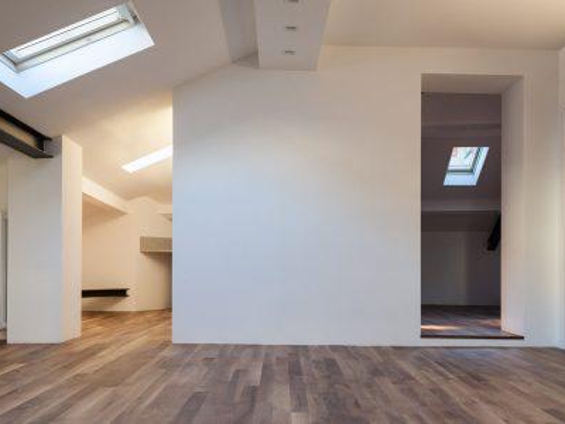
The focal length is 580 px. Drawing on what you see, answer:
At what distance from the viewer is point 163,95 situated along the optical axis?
6319 mm

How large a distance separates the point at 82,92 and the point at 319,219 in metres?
2.67

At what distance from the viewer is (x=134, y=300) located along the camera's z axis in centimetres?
1016

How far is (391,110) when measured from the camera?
619cm

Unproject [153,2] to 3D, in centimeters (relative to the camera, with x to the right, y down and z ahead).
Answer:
(-99, -161, 442)

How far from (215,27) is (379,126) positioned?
204 centimetres

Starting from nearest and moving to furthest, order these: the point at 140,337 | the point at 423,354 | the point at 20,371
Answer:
1. the point at 20,371
2. the point at 423,354
3. the point at 140,337

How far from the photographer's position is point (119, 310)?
33.2 ft

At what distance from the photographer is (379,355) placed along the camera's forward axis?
5511 millimetres

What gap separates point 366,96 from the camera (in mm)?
6203

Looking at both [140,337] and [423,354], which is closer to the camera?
[423,354]

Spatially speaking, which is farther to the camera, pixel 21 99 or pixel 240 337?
pixel 240 337

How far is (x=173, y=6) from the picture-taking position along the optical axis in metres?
4.59

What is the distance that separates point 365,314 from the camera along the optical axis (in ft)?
19.9

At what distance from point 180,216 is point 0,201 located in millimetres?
2159

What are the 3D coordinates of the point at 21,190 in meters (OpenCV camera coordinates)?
(-2.82, -0.24, 6.24)

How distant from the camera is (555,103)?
6.16 metres

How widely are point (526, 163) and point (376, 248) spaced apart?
1.84 m

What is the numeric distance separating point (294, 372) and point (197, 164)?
2.59 meters

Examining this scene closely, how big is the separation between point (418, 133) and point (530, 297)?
2.09 metres

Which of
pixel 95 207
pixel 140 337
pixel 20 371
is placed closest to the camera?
pixel 20 371

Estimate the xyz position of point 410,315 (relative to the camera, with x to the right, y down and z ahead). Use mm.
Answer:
(1345, 1092, 6048)

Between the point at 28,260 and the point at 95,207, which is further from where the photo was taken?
the point at 95,207
